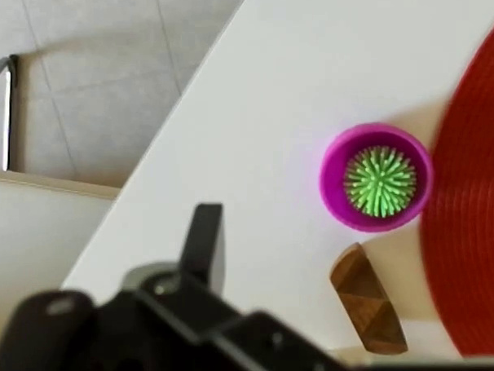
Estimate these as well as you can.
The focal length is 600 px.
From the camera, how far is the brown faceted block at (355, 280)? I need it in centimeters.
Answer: About 34.8 cm from the camera.
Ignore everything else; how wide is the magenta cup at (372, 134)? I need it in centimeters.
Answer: Around 5.7 cm across.
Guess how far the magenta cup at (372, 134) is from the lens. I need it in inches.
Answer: About 12.1 in from the camera.
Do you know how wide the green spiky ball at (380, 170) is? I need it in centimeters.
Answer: About 3.7 cm across.
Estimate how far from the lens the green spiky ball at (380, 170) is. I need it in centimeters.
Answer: 31.0 cm from the camera.
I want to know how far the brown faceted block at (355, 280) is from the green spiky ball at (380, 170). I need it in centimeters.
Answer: About 7.6 cm, straight-line.
